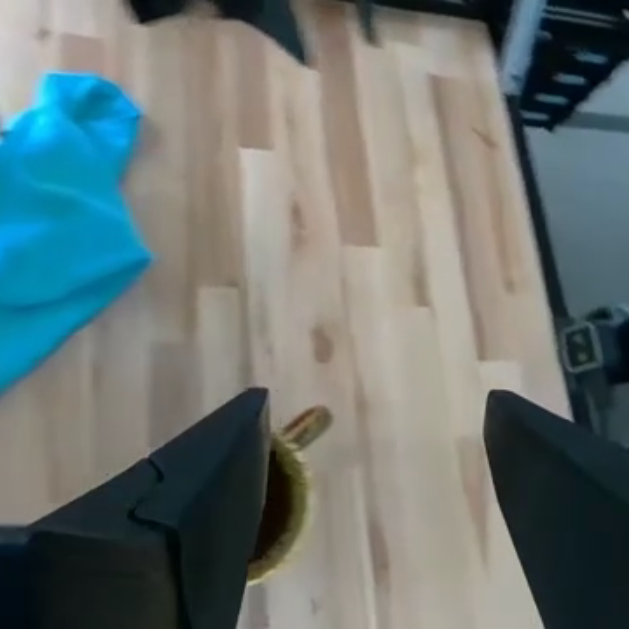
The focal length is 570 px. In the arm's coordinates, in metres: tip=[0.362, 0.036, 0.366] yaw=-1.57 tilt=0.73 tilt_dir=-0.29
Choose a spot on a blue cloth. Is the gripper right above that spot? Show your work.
Blue cloth: at (46, 250)
Going straight down, the gripper lands at: (231, 494)
Offset right in the picture ~ -0.161 m
Offset up in the picture ~ 0.181 m
Picture right, in the arm's axes = (cos(yaw), sin(yaw)) = (cos(-1.57), sin(-1.57)) = (0.001, -1.000)
Picture up, in the arm's axes = (-sin(yaw), cos(yaw)) = (1.000, 0.001)
Move = offset right * picture right + offset up * picture up = -0.161 * (0.001, -1.000) + 0.181 * (1.000, 0.001) = (0.181, 0.161) m
Target = tip + move = (0.362, 0.036) + (0.181, 0.161) = (0.543, 0.197) m
Distance to move = sqrt(0.181**2 + 0.161**2) = 0.242 m
Lined up (within 0.02 m)? 0.242 >= 0.02, so no
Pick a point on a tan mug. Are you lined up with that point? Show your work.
Tan mug: at (287, 507)
Going straight down, the gripper lands at: (231, 494)
Offset right in the picture ~ 0.031 m
Offset up in the picture ~ -0.011 m
Picture right, in the arm's axes = (cos(yaw), sin(yaw)) = (cos(-1.57), sin(-1.57)) = (0.001, -1.000)
Picture up, in the arm's axes = (-sin(yaw), cos(yaw)) = (1.000, 0.001)
Move = offset right * picture right + offset up * picture up = 0.031 * (0.001, -1.000) + (-0.011) * (1.000, 0.001) = (-0.011, -0.031) m
Target = tip + move = (0.362, 0.036) + (-0.011, -0.031) = (0.351, 0.005) m
Distance to move = sqrt((-0.011)**2 + (-0.031)**2) = 0.033 m
Lined up (within 0.02 m)? 0.033 >= 0.02, so no
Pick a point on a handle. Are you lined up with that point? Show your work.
Handle: at (303, 430)
Going straight down, the gripper lands at: (231, 494)
Offset right in the picture ~ 0.046 m
Offset up in the picture ~ 0.045 m
Picture right, in the arm's axes = (cos(yaw), sin(yaw)) = (cos(-1.57), sin(-1.57)) = (0.001, -1.000)
Picture up, in the arm's axes = (-sin(yaw), cos(yaw)) = (1.000, 0.001)
Move = offset right * picture right + offset up * picture up = 0.046 * (0.001, -1.000) + 0.045 * (1.000, 0.001) = (0.045, -0.046) m
Target = tip + move = (0.362, 0.036) + (0.045, -0.046) = (0.407, -0.010) m
Distance to move = sqrt(0.045**2 + (-0.046)**2) = 0.064 m
Lined up (within 0.02 m)? 0.064 >= 0.02, so no
